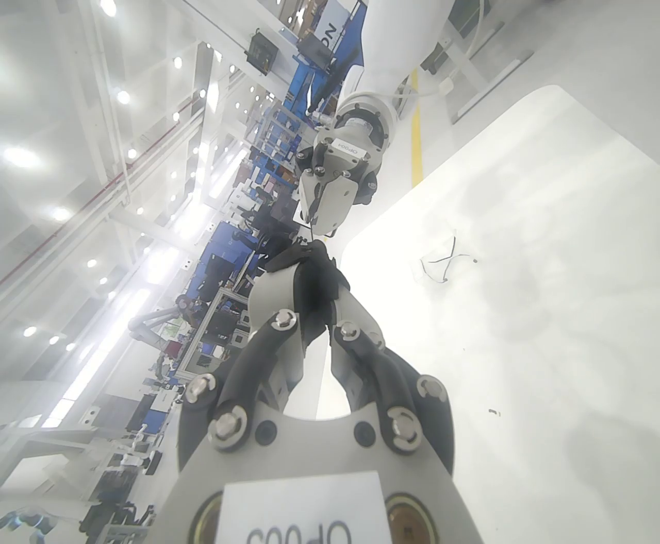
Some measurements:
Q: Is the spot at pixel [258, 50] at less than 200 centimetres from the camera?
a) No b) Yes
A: a
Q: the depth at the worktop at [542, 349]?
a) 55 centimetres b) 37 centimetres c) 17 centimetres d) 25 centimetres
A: d
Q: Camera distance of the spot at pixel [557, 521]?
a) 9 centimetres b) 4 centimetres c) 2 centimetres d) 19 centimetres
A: d
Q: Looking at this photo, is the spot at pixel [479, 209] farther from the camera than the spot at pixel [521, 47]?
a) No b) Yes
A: a
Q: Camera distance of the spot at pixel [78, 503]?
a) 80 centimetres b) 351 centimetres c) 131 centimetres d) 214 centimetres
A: b
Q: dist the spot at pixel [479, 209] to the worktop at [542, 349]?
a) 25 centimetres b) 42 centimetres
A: a
